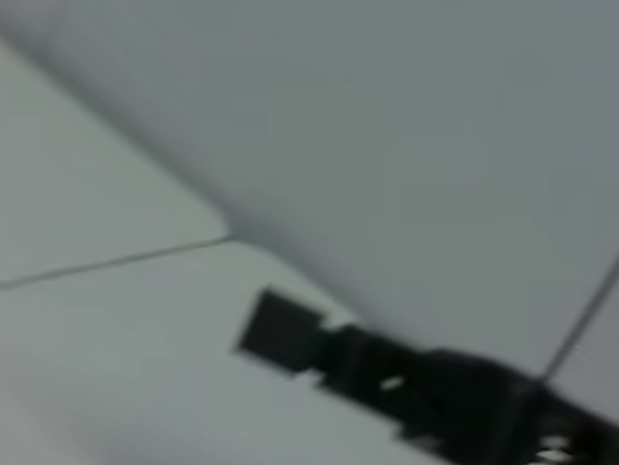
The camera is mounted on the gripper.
Now determine: the point at (106, 287) or the point at (84, 96), which is farther from the camera? Answer: I think the point at (84, 96).
does the point at (425, 1) sit closer to the lens than the point at (317, 441) does Answer: Nope.
nearer the camera? the point at (382, 33) or the point at (82, 297) Answer: The point at (82, 297) is closer to the camera.
